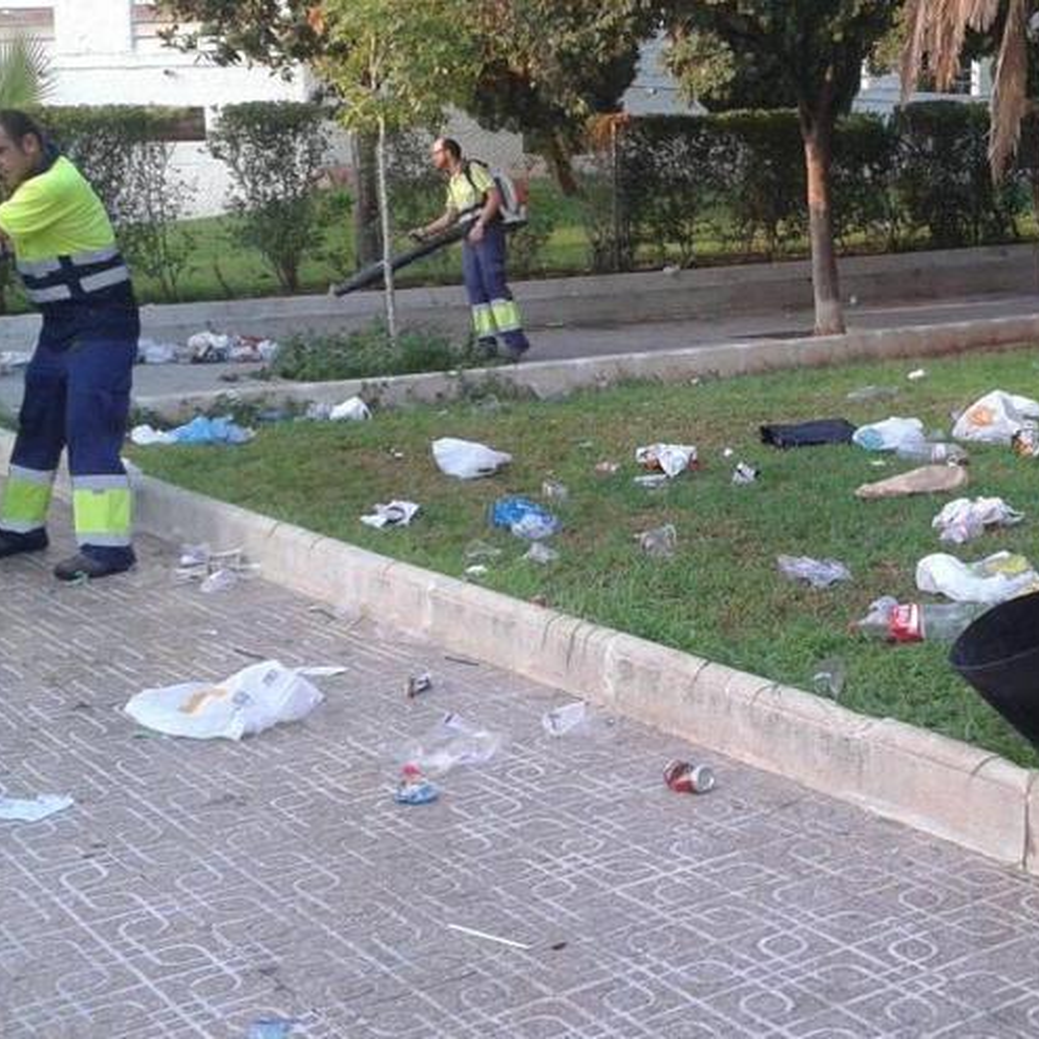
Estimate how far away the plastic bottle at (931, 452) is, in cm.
936.7
